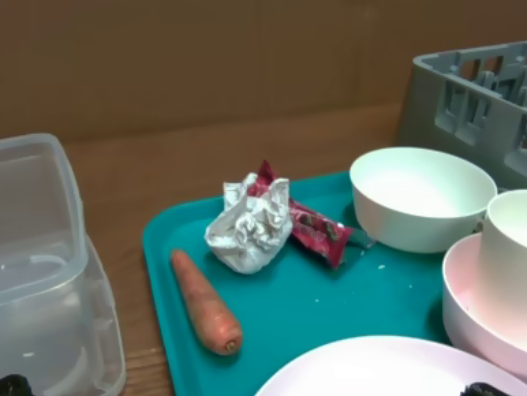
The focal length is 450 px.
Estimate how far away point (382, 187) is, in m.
0.407
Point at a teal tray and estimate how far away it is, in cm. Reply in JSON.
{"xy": [303, 307], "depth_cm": 33.0}
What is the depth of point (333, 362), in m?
0.273
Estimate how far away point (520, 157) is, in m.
0.387
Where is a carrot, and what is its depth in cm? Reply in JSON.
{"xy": [215, 324], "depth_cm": 28.9}
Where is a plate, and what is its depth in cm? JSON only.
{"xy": [370, 385], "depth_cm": 26.5}
